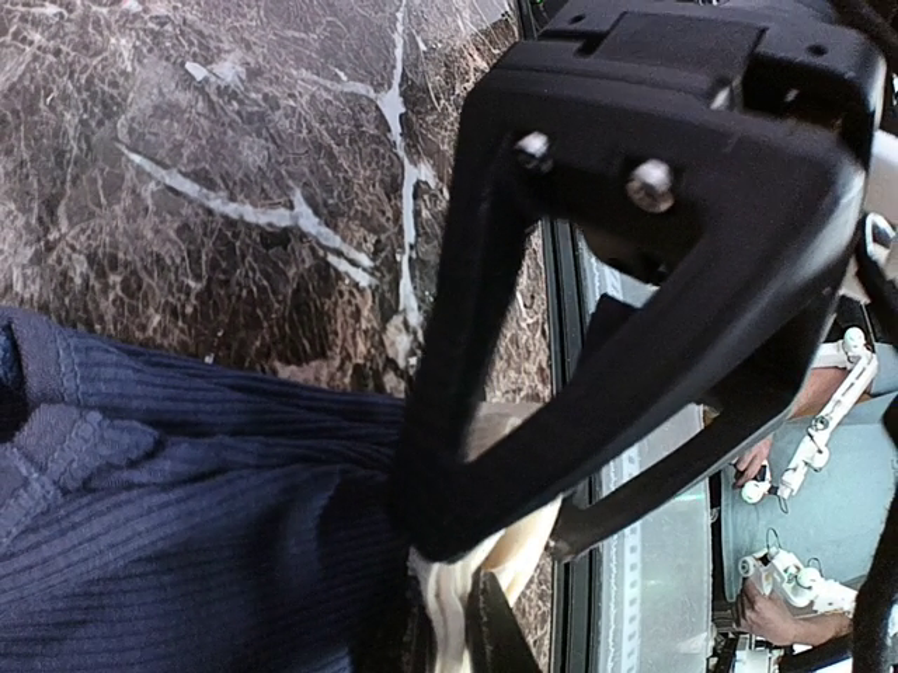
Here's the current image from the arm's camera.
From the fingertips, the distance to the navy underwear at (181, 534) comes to 5.6 cm.
